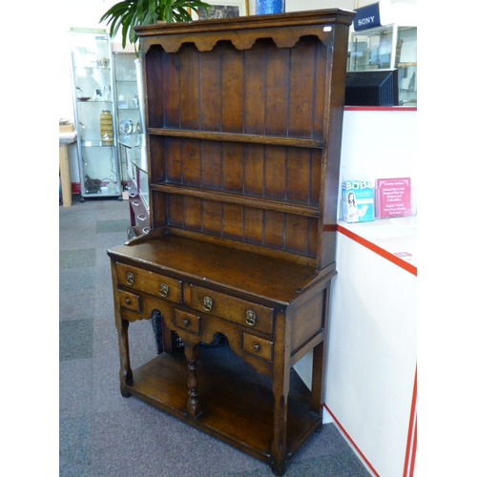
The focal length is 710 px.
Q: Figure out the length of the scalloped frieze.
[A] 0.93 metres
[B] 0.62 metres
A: [A] 0.93 metres
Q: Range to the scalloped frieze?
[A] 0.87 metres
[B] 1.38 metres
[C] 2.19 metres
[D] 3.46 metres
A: [D] 3.46 metres
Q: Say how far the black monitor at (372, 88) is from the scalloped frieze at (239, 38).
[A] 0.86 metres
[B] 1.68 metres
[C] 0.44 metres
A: [A] 0.86 metres
